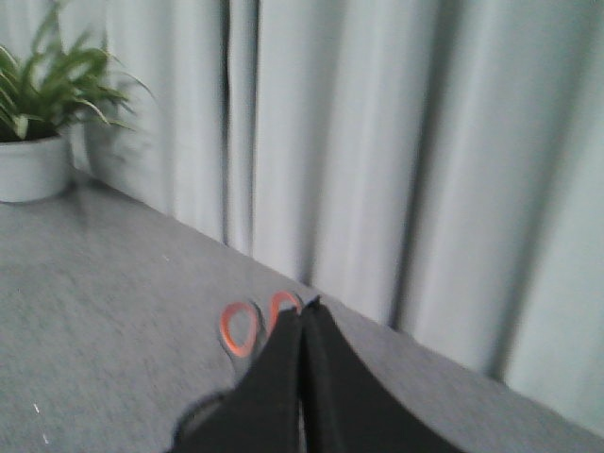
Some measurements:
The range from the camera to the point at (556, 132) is 18.3 in.
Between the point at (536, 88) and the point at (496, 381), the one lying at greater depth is the point at (496, 381).
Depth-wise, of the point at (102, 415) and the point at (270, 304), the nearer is the point at (102, 415).
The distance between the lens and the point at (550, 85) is 17.8 in.
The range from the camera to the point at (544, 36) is 17.2 in.
